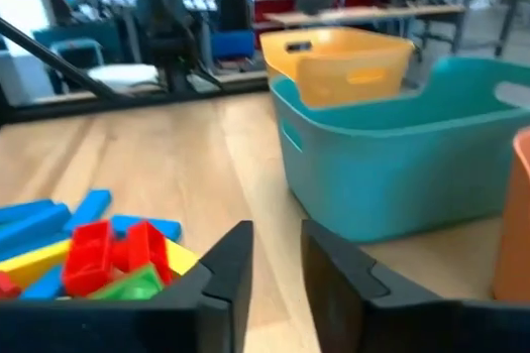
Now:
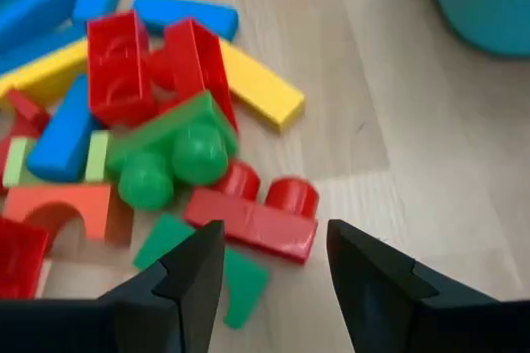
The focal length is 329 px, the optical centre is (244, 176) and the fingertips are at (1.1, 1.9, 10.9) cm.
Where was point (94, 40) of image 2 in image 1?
[76, 236]
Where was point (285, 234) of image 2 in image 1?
out of view
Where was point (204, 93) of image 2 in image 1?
[148, 263]
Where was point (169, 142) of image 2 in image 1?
[117, 295]
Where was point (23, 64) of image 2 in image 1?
[13, 256]
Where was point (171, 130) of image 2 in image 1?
[119, 287]
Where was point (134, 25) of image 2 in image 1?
[107, 228]
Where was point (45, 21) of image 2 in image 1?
[41, 232]
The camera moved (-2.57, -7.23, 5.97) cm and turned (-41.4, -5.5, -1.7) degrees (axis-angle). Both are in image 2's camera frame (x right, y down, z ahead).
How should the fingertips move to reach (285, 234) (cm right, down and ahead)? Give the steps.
Match in image 1: out of view, so can't triangulate
Depth by eye ≈ 15.1 cm
Right of the camera = (x − centre x) × depth / focal length = (285 − 244) × 15.1 / 329 = 1.9 cm
Down from the camera = (y − centre y) × depth / focal length = (234 − 176) × 15.1 / 329 = 2.7 cm
From the fingertips = (right, down, depth) − fingertips = (1.9, 2.7, 15.1) − (1.1, 1.9, 10.9) = (0.8, 0.8, 4.2) cm
Would closing now pinch that exact spot? no
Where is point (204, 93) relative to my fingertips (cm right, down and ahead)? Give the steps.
Match in image 1: (148, 263)
Lens distortion: small
Without the rotation = (148, 263) rotated by (41.4, 5.5, 1.7) degrees = (177, 9)
Disparity in y = 9 − 93 = -84 px
Pixels from centre = 9 − 176 = -167 px
Depth = (focal length × move down − pixels from centre × move ahead) / disparity = (329 × (-7.23) − (-167) × 5.97) / (-84) = (-2378.67 − (-996.99)) / (-84) = -1381.68 / (-84) = 16.4 cm
Right of the camera = (x − centre x) × depth / focal length = (204 − 244) × 16.4 / 329 = -2.0 cm
Down from the camera = (y − centre y) × depth / focal length = (93 − 176) × 16.4 / 329 = -4.1 cm
From the fingertips = (right, down, depth) − fingertips = (-2.0, -4.1, 16.4) − (1.1, 1.9, 10.9) = (-3.1, -6.0, 5.5) cm
Would closing now pinch that exact spot? no
